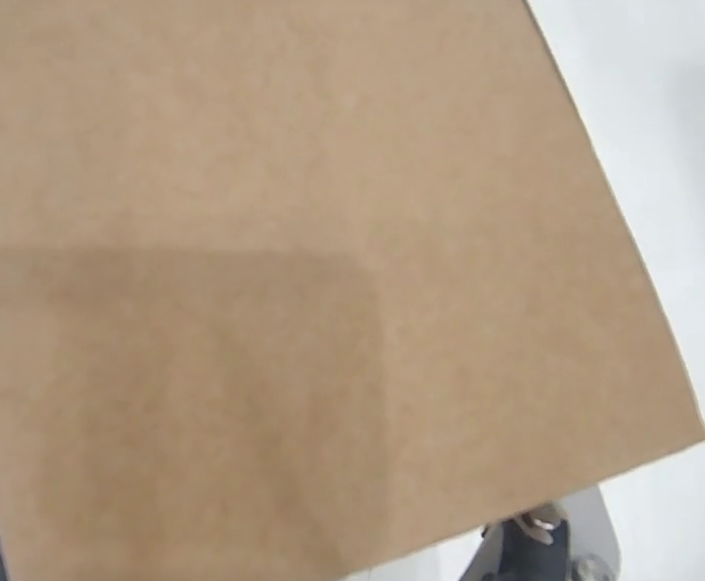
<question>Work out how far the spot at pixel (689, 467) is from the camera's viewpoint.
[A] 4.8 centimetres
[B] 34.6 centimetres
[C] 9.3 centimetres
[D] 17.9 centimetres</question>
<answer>D</answer>
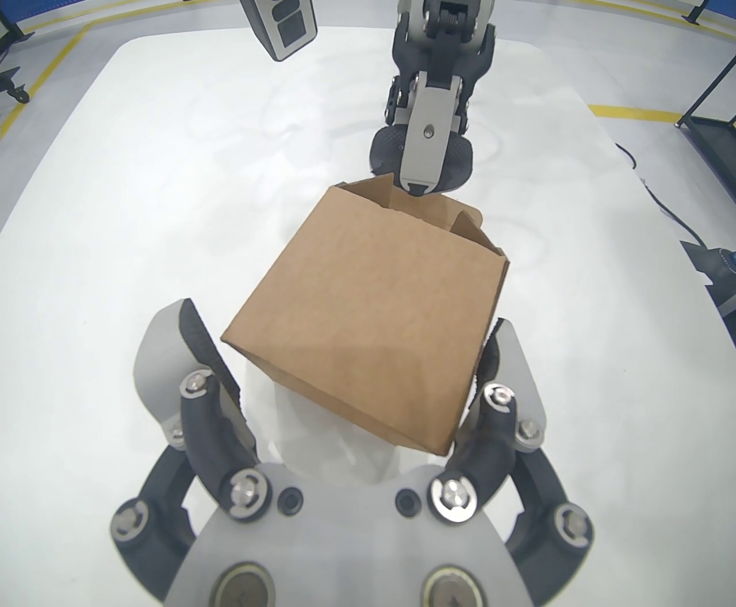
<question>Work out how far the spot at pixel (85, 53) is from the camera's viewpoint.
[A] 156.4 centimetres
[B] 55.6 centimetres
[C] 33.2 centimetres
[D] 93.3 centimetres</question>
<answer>A</answer>
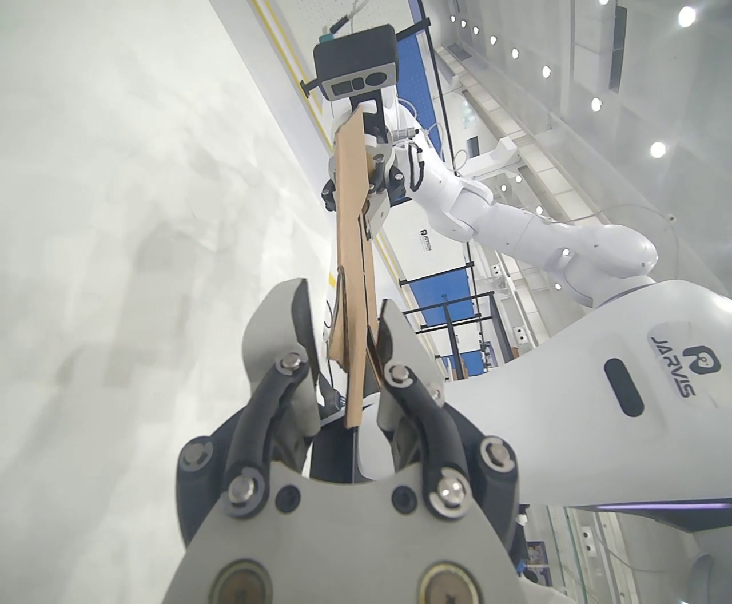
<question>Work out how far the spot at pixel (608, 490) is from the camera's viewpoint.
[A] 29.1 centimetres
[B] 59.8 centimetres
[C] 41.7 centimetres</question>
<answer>A</answer>
